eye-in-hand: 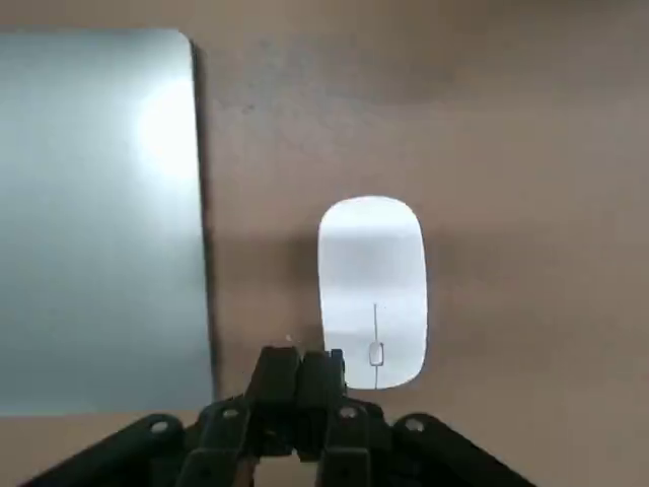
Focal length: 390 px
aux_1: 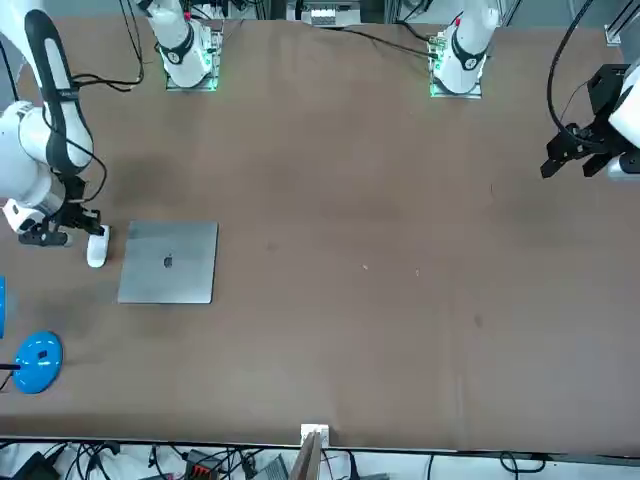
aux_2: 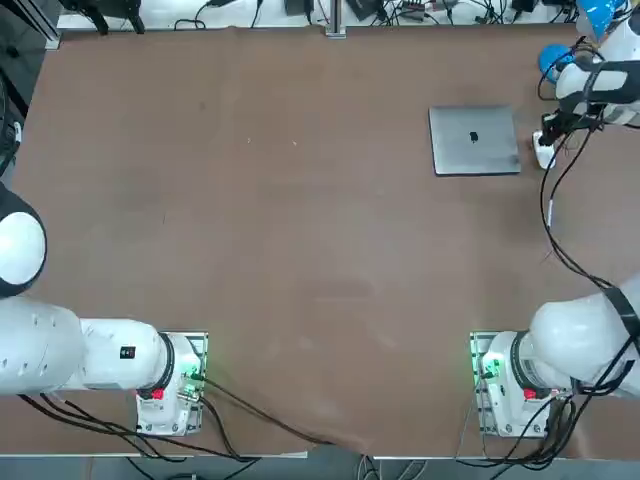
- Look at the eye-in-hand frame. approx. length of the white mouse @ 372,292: 11 centimetres.
